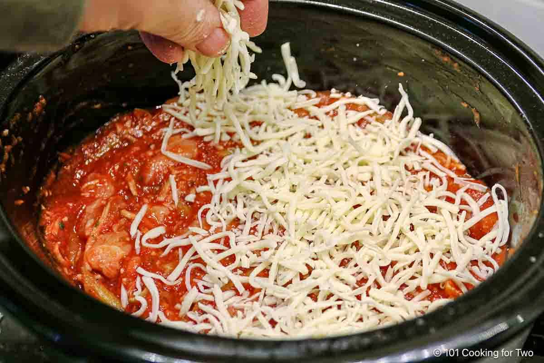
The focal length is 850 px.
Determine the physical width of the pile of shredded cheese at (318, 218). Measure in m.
Approximately 0.202 metres.
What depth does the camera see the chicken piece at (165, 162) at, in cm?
Approximately 50.2 centimetres.
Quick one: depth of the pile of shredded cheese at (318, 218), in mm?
Approximately 455 millimetres.
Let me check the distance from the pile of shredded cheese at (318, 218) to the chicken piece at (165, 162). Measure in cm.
Approximately 10.4 centimetres.
